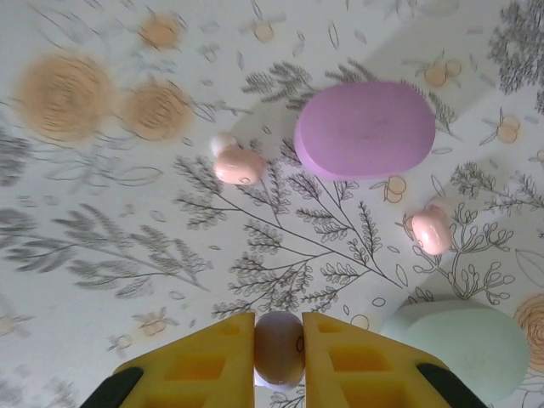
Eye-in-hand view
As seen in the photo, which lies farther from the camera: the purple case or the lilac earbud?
The purple case is the farther one.

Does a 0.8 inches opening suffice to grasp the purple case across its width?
No

